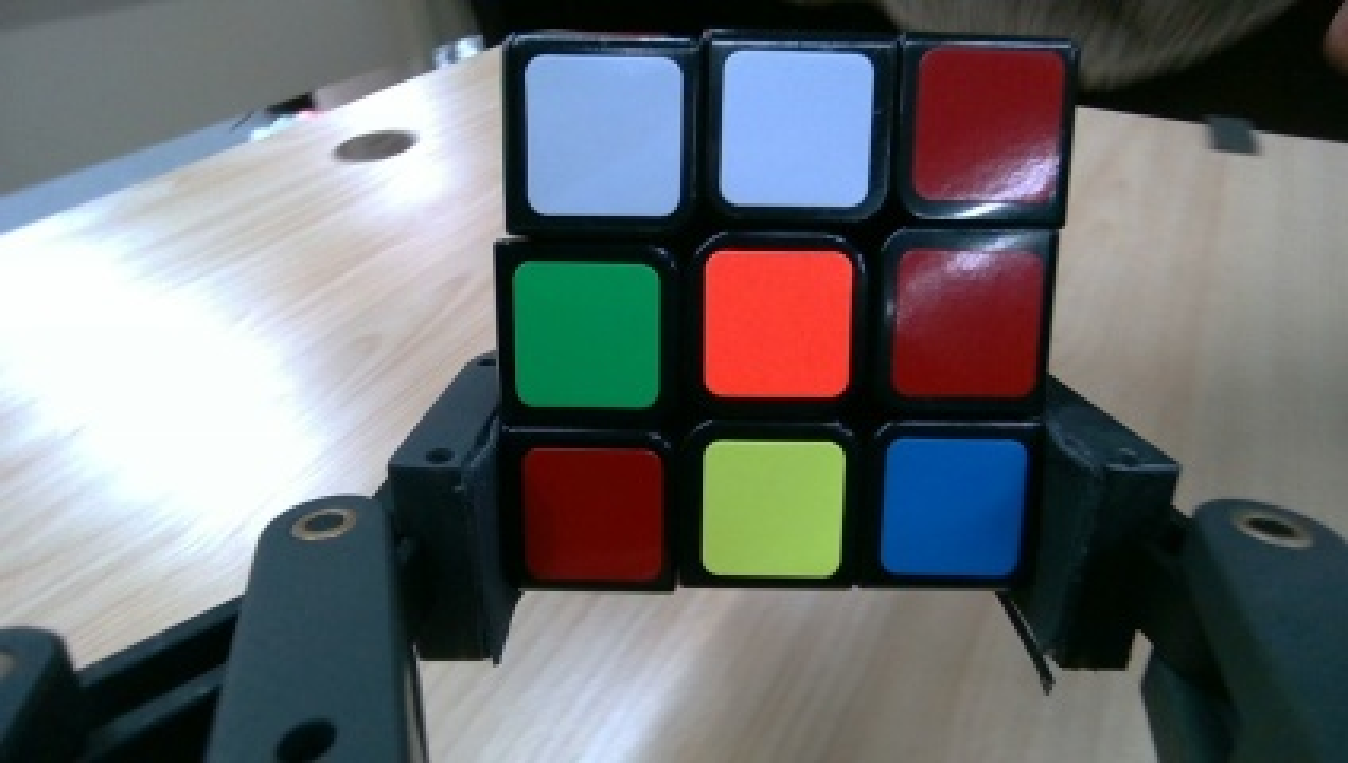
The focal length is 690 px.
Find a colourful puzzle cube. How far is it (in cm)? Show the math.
Position in the image: (780, 309)
Opposite edges: (496, 308), (1049, 317)
Size in pixels = √((1049 - 496)² + (317 - 308)²) = 553 px
Real size ≈ 6.2 cm
Distance = focal length · real size / size in pixels = 690 · 6.2 / 553 = 7.7 cm
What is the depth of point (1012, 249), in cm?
7.6
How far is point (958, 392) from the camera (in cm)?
7.9
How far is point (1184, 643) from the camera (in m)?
0.07
